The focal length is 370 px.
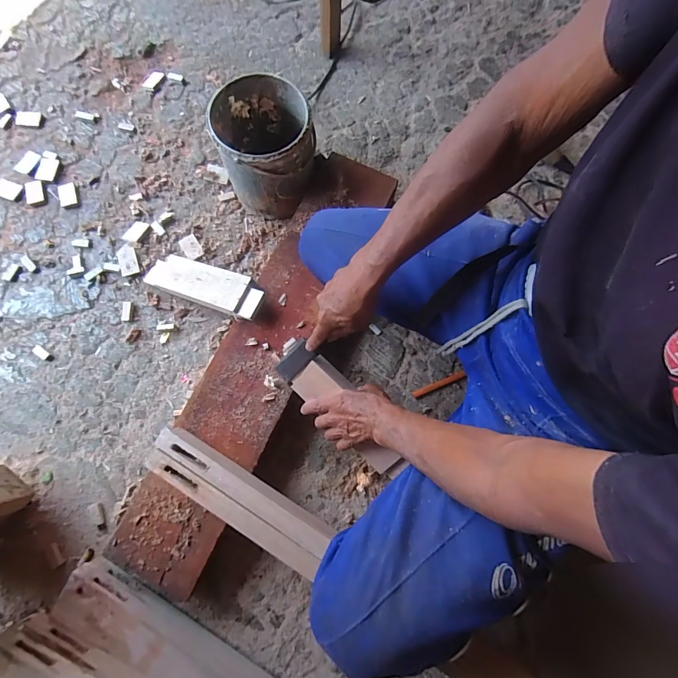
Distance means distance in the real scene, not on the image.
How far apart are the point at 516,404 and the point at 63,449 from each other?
0.75 meters

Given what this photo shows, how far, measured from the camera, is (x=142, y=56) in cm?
89.2

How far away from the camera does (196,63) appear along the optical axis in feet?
2.90

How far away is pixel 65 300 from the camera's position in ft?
2.43

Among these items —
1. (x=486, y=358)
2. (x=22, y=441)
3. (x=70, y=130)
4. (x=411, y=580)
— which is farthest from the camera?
(x=70, y=130)

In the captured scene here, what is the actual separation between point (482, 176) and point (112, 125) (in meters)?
0.88

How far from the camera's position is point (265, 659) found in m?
0.59

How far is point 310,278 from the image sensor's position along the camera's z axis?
692 mm

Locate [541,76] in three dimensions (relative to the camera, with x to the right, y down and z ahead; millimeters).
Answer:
(151, -196, 276)

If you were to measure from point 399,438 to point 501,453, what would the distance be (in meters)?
0.15

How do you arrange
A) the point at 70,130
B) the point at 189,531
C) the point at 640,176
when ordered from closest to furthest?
the point at 640,176 → the point at 189,531 → the point at 70,130

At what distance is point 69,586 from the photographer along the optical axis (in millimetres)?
548

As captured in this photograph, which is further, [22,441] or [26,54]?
[26,54]

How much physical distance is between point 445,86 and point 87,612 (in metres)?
1.25

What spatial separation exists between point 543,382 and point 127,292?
750 mm

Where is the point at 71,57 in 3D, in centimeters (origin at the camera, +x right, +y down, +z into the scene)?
(-63.5, -66.8, 87.8)

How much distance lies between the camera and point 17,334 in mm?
718

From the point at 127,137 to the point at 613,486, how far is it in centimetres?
104.5

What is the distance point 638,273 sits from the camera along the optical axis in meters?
0.22

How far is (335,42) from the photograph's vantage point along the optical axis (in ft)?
2.94

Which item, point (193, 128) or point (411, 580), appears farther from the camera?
point (193, 128)

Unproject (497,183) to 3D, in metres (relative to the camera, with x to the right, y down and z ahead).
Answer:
(0.154, -0.151, 0.359)

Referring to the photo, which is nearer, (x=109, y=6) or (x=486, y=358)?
(x=486, y=358)
